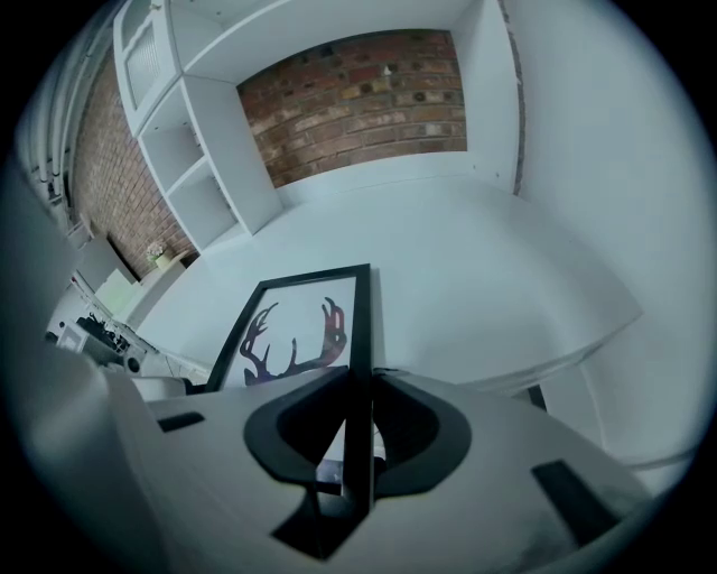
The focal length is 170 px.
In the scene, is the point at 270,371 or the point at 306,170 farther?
the point at 306,170

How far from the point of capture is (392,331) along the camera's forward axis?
0.488ft

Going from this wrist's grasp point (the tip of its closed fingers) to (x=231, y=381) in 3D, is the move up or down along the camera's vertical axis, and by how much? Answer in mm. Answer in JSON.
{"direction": "down", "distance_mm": 40}

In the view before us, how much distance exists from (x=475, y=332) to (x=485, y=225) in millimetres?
199

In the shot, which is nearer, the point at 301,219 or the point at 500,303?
the point at 500,303

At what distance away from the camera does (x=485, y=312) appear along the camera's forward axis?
0.138 metres

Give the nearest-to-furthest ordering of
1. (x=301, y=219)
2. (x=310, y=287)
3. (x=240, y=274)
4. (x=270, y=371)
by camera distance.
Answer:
(x=270, y=371) < (x=310, y=287) < (x=240, y=274) < (x=301, y=219)

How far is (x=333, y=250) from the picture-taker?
0.260 meters

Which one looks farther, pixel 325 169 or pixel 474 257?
pixel 325 169

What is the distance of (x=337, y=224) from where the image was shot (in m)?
0.331

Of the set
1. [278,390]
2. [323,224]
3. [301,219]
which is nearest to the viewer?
[278,390]

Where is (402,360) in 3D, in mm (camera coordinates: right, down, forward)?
(35, 63, 128)

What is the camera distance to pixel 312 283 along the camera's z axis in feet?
0.629

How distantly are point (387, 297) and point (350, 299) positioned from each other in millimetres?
40

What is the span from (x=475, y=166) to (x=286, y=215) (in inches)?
24.68

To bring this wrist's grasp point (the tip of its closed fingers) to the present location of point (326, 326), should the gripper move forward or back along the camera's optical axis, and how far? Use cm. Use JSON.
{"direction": "forward", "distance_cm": 4.1}

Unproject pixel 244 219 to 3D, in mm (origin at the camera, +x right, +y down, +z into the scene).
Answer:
(-326, -182, 409)

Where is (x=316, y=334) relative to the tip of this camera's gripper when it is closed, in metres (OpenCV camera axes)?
(-0.031, -0.007, 0.038)

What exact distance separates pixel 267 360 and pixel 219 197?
2.569 ft

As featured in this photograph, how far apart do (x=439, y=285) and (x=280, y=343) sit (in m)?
0.170

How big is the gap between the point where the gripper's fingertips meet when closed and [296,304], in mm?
92

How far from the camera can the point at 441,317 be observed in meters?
0.146

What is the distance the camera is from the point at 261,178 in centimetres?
47.3

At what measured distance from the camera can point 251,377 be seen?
0.411ft

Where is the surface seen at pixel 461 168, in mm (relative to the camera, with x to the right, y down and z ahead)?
(335, -379, 448)

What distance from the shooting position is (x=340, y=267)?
8.84 inches

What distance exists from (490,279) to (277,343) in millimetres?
229
